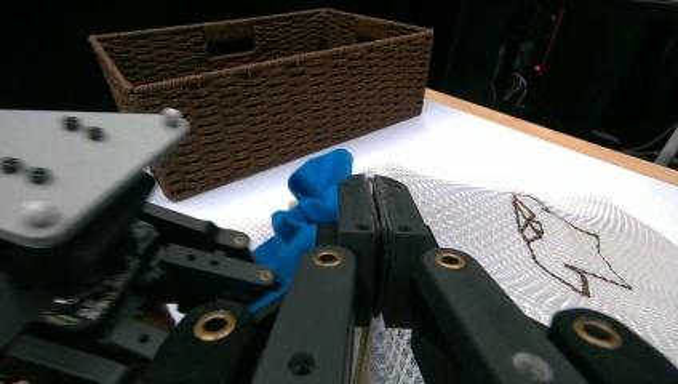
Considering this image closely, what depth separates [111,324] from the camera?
12.2 centimetres

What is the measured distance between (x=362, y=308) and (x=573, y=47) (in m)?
1.756

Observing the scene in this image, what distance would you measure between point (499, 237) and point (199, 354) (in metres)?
0.277

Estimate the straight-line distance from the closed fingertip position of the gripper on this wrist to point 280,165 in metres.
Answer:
0.312

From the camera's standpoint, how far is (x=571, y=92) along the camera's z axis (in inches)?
56.95

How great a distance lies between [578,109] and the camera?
4.689ft

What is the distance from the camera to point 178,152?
33.5cm

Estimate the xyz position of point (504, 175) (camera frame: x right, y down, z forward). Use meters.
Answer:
(0.185, -0.018, 0.385)

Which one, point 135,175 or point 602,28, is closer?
point 135,175

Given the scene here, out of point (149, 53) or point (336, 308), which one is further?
point (149, 53)

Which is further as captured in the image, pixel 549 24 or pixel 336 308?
pixel 549 24

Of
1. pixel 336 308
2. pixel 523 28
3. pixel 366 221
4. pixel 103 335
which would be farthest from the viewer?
pixel 523 28

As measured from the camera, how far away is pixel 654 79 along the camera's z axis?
53.59 inches

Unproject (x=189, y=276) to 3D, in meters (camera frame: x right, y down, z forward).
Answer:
(-0.064, 0.036, 0.150)

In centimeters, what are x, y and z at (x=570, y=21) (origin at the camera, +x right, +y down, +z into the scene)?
(95.1, -69.8, 141.5)

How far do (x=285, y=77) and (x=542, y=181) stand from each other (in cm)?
29.6

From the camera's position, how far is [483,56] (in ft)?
4.708

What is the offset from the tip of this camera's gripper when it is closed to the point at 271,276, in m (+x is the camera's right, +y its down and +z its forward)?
(-0.039, 0.031, 0.044)

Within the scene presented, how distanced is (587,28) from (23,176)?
1758 millimetres

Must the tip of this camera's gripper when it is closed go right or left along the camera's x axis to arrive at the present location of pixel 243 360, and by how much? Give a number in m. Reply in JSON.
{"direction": "left", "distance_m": 0.023}

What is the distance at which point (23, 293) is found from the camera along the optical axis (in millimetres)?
116

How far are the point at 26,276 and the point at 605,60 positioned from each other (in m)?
1.696

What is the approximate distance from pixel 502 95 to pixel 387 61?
1478 millimetres

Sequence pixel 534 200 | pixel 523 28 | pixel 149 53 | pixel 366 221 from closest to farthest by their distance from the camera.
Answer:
pixel 366 221 → pixel 534 200 → pixel 149 53 → pixel 523 28

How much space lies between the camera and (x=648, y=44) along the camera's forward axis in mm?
1275

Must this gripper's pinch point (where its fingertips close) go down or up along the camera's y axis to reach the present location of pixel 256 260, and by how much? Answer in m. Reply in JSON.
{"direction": "down", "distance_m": 0.028}

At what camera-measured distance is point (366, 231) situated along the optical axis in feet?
0.265
